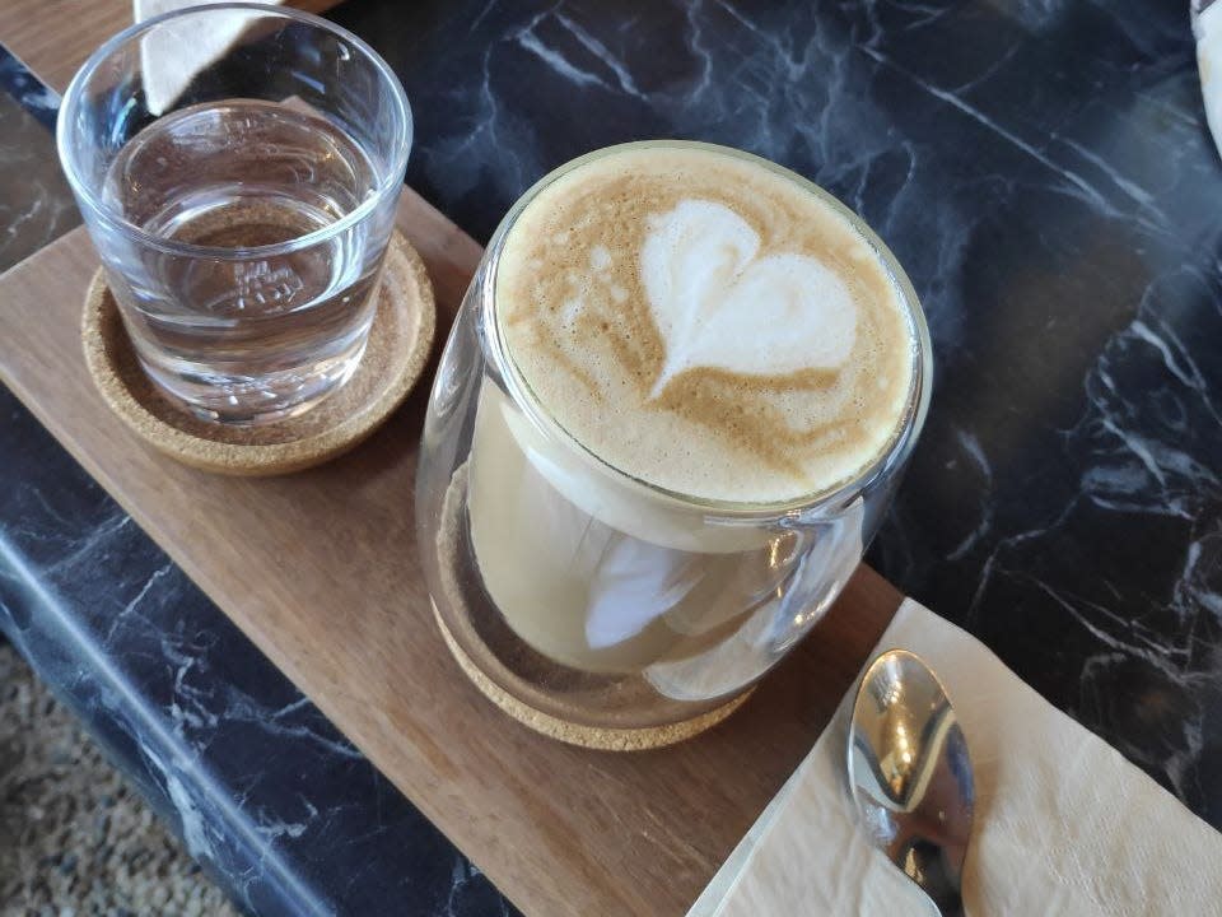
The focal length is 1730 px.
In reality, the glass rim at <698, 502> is 4 inches wide.
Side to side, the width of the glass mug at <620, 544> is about 4 inches.
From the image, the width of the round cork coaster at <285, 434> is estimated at 3 inches.
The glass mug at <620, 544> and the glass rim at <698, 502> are 1 inch apart.
